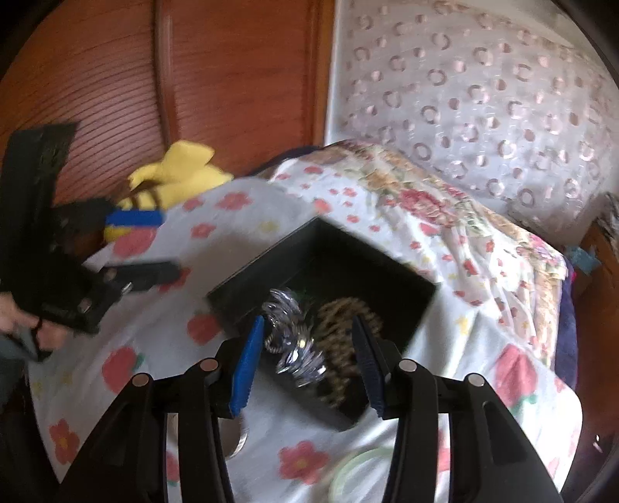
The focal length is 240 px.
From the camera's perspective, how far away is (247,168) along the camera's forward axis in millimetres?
956

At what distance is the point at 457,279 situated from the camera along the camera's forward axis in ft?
1.914

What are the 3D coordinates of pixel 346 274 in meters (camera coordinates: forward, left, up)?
(0.220, -0.036, -0.013)

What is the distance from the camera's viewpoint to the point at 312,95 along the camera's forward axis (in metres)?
0.986

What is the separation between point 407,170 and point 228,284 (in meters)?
1.149

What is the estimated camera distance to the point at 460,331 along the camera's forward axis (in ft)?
0.641

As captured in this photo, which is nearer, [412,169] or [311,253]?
[311,253]

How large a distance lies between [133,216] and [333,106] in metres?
2.196

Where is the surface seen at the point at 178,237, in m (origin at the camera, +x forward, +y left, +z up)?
(0.278, 0.168, 0.031)

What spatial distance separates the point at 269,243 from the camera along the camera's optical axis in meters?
0.277

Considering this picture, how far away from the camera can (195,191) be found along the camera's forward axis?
562mm

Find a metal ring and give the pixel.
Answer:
(236, 441)

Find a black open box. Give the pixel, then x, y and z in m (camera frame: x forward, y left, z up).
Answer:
(321, 248), at (0.228, -0.013, 0.013)

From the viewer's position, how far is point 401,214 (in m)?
0.773

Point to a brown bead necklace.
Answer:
(344, 321)

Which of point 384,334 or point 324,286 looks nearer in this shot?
point 384,334

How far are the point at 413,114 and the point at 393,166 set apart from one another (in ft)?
2.878

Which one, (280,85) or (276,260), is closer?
(276,260)

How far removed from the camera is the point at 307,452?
0.129m

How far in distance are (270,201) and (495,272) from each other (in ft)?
2.462
